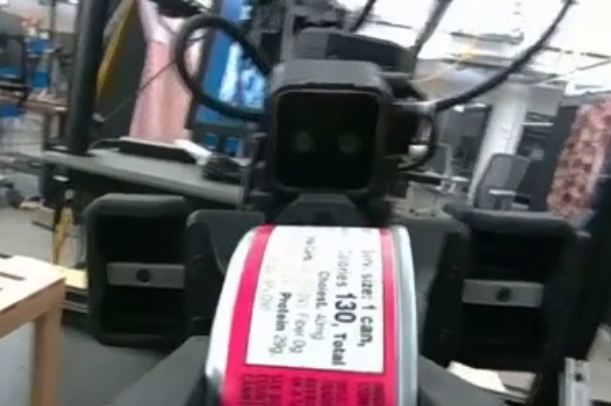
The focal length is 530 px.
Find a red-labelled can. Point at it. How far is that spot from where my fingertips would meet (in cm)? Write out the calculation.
Where the fingertips would meet: pixel (289, 359), depth ≈ 11.0 cm
Red-labelled can: pixel (313, 336), depth ≈ 8.6 cm
Forward = object depth − fingertip depth = 8.6 − 11.0 = -2.4 cm
Right of the fingertips ≈ 0.2 cm
Down from the fingertips ≈ -0.8 cm
Straight-line distance = √(forward² + right² + down²) = √((-2.4)² + 0.2² + (-0.8)²) = 2.5 cm
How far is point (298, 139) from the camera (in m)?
0.213
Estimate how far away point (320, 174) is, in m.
0.219
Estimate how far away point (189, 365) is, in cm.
8.9
